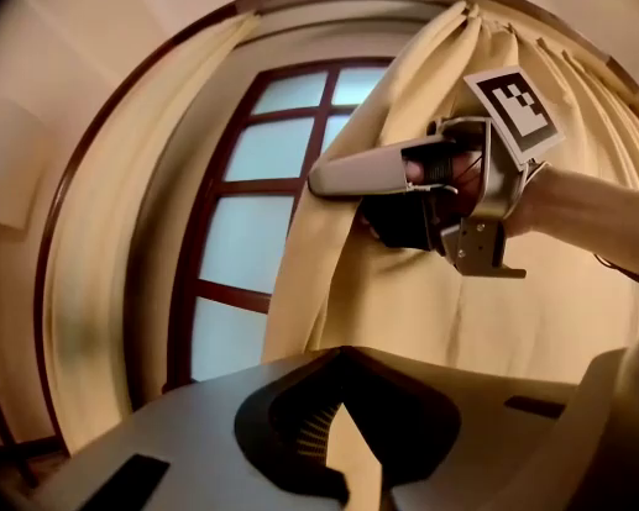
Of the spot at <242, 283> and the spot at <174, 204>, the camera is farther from the spot at <174, 204>.
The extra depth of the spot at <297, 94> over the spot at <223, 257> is 6.8 centimeters.
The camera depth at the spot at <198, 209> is 47.1 centimeters.
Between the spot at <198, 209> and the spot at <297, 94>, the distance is 46.7 centimeters.
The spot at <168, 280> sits 44.0 centimeters from the camera.
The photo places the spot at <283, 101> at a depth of 49.7 centimeters.
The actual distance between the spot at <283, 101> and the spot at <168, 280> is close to 62.9 centimeters.
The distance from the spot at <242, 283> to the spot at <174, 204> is 35.9 centimeters.
